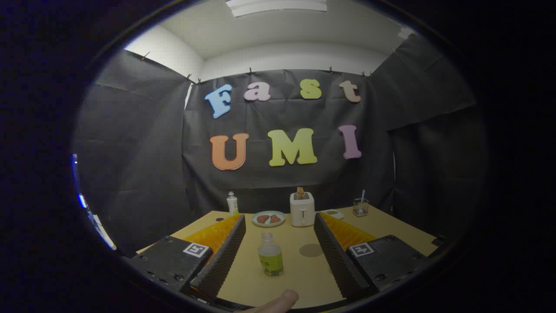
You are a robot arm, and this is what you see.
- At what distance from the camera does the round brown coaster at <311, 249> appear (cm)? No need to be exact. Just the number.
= 43
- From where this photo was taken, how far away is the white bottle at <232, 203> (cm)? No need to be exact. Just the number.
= 71
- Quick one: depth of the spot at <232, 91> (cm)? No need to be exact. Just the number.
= 106
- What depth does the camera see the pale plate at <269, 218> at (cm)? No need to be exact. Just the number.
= 76
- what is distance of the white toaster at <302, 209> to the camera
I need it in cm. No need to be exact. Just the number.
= 65
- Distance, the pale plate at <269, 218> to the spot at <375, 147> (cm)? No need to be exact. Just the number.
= 105
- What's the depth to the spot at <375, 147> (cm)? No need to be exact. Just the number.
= 101
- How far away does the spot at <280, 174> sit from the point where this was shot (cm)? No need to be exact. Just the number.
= 98
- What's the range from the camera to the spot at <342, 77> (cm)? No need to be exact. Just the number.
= 111
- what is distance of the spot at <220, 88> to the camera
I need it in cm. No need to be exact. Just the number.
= 105
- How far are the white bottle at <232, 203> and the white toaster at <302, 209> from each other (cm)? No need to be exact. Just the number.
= 38
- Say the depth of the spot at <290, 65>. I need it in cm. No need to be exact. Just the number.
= 113
